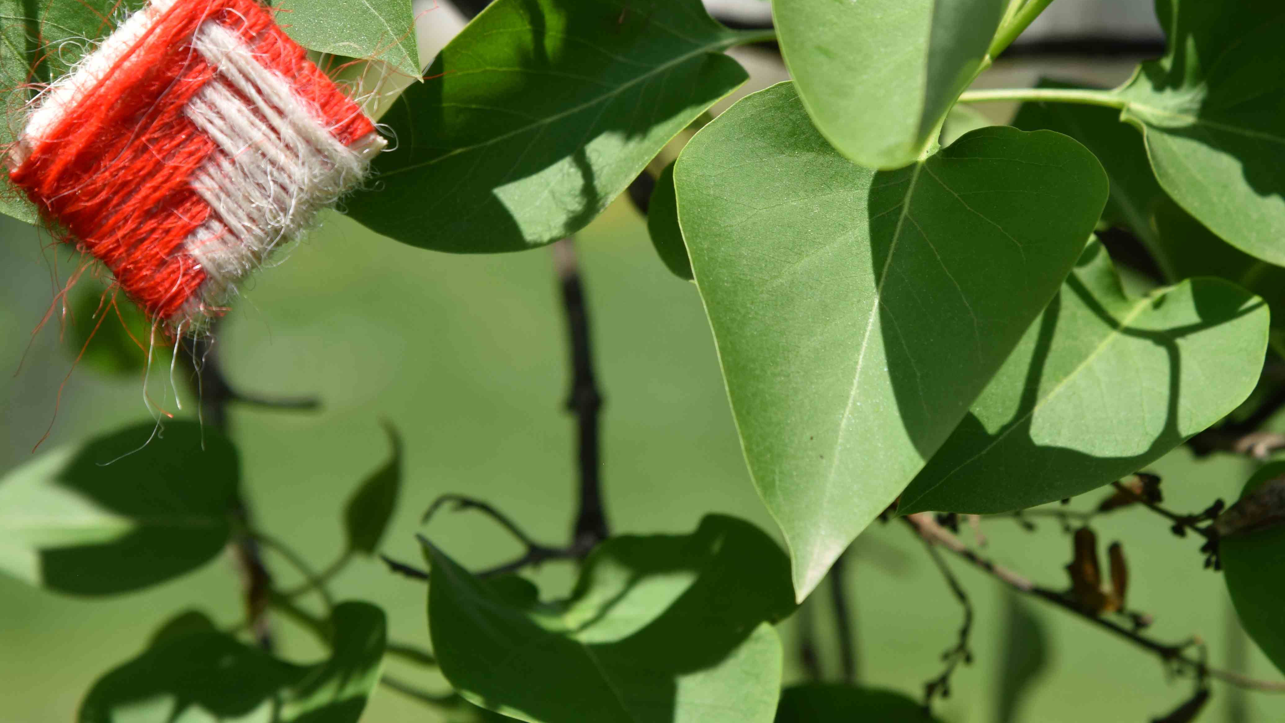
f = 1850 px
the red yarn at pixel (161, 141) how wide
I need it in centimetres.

3.4 centimetres or so.

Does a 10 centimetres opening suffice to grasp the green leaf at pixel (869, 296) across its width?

yes

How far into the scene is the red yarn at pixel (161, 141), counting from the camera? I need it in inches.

Maybe 8.5 inches.

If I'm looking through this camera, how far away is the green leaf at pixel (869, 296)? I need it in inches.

The green leaf at pixel (869, 296) sits about 8.6 inches away.

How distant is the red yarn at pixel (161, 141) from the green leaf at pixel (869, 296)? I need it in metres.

0.085 metres

